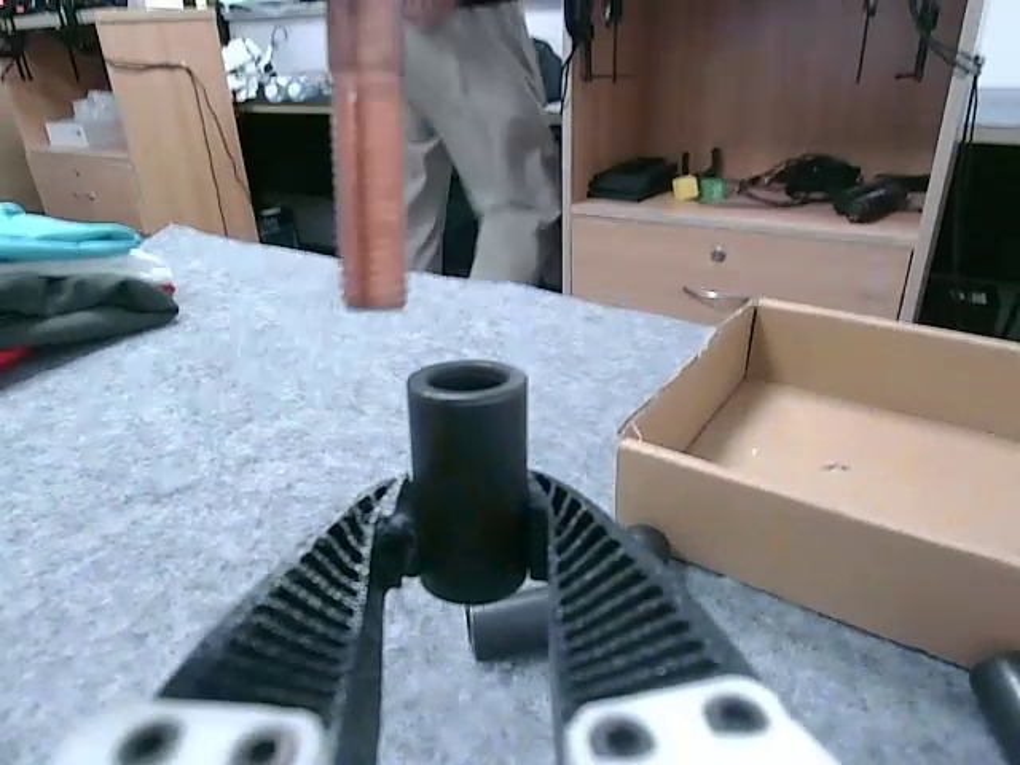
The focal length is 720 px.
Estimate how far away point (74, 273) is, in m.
0.445
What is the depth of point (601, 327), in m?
0.410
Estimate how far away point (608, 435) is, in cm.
31.5
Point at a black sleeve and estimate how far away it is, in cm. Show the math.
Position in the image: (466, 462)
Edge pixels: (466, 360), (473, 604)
Span in pixels = √((473 − 466)² + (604 − 360)²) = 244 px
Actual span ≈ 4.1 cm
Depth = focal length × actual span / span in pixels = 720 × 4.1 / 244 = 12.1 cm
